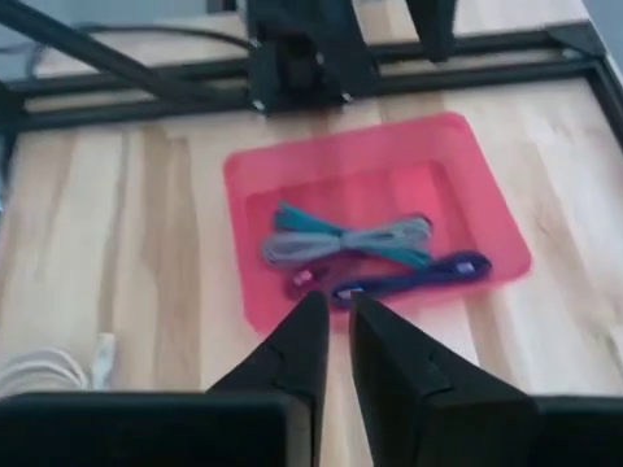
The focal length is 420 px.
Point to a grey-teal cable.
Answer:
(344, 240)

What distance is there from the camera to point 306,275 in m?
0.424

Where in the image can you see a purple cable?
(428, 275)

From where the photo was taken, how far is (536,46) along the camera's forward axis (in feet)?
1.815

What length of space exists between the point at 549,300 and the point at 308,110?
13.48 inches

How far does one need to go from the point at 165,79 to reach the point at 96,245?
20.5cm

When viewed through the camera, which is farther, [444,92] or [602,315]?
[444,92]

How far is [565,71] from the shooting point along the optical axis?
21.17 inches

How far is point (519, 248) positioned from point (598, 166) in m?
0.202

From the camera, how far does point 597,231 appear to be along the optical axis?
455mm

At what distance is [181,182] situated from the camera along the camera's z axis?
489 millimetres

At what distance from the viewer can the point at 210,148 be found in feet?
1.666

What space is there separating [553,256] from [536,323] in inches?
3.04

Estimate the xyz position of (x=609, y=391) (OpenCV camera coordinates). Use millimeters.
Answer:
(271, 143, 389)

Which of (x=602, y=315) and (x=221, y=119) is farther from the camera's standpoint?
(x=221, y=119)

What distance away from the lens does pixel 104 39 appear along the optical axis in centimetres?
58.1

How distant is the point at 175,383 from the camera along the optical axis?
396mm

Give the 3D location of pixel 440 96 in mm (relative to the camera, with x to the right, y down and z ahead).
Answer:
(162, -173, 537)

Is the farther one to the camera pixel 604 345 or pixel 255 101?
pixel 255 101
